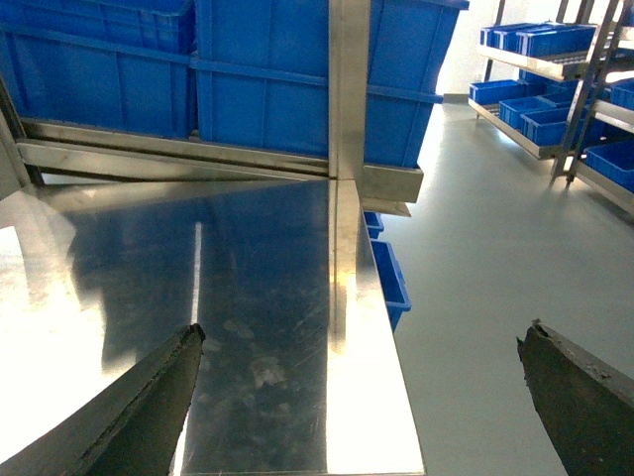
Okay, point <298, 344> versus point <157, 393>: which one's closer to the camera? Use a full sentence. When point <298, 344> and point <157, 393> are compared by distance to the camera, the closer is point <157, 393>.
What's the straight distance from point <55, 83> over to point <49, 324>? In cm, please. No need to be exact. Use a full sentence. Going straight from point <55, 83> to point <49, 324> covers 60 centimetres.
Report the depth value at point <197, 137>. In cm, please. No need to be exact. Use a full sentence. Judging by eye, point <197, 137> is 84 centimetres from the camera.
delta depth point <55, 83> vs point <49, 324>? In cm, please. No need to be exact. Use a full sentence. The difference in camera distance, point <55, 83> minus point <49, 324>, is 37 centimetres.
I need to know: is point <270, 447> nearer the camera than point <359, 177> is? Yes.
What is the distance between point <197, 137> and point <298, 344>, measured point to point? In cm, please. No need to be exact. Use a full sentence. The segment joining point <197, 137> and point <298, 344> has a length of 61 centimetres.
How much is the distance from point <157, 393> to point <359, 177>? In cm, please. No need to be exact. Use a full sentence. Point <157, 393> and point <359, 177> are 70 centimetres apart.
